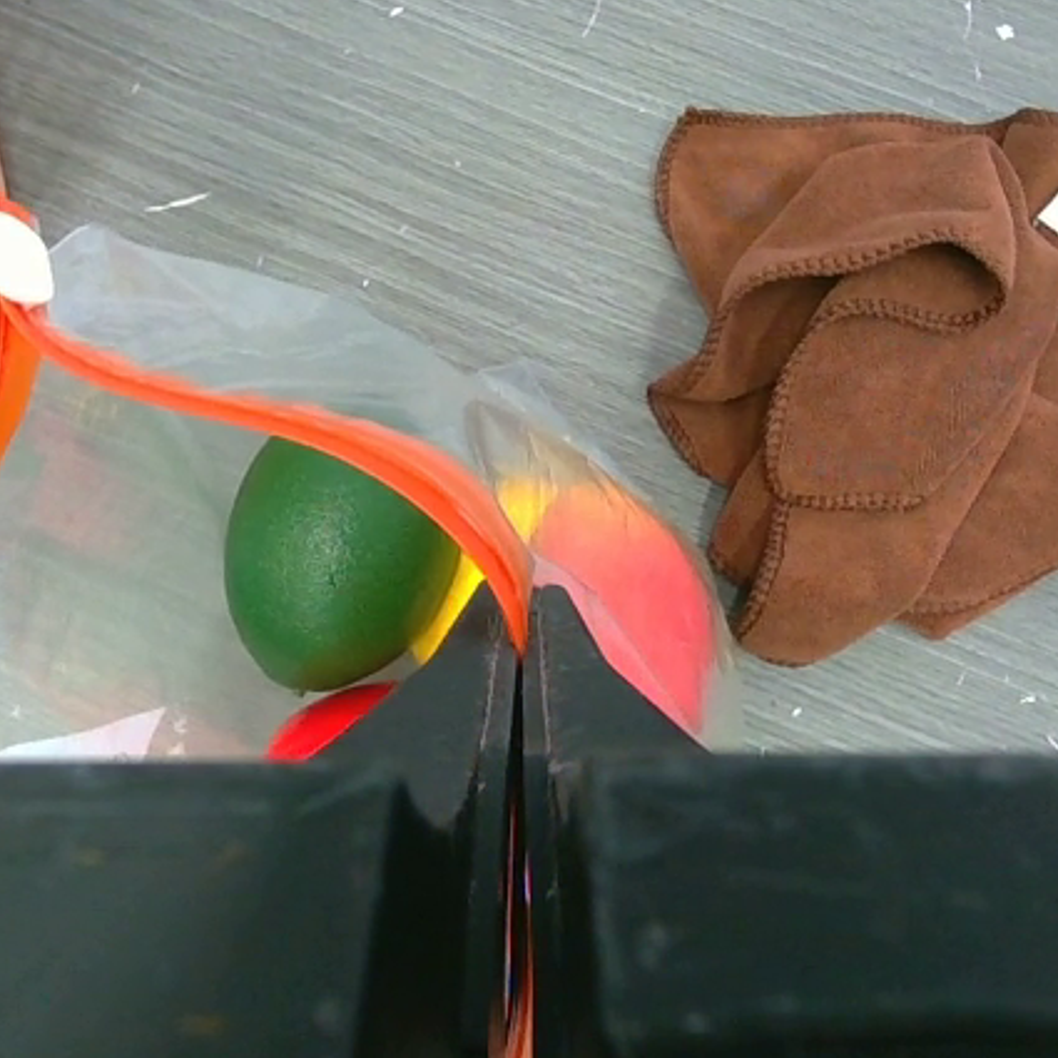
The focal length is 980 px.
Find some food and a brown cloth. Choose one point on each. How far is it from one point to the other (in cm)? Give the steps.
Food: pixel (339, 568), depth ≈ 26.7 cm
Brown cloth: pixel (882, 382), depth ≈ 32.9 cm
Offset in the image plane ≈ 18.0 cm
Depth offset = 32.9 − 26.7 = 6.2 cm
Total distance = √(offset in the image plane² + depth offset²) = √(18.0² + 6.2²) = 19.0 cm
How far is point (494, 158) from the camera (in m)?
0.399
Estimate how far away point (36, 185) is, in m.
0.390
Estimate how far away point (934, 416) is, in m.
0.330
